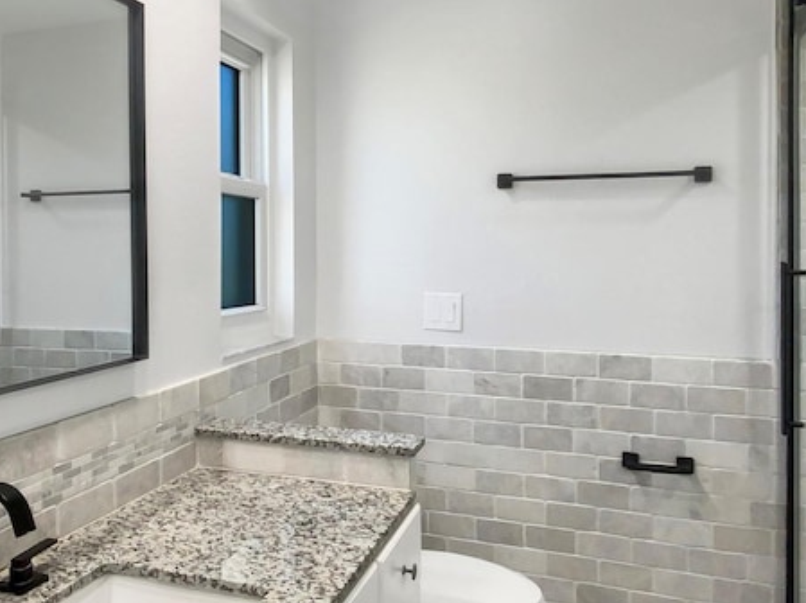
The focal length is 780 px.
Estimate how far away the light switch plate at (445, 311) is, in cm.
265.2
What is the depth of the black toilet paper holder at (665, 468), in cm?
242.6
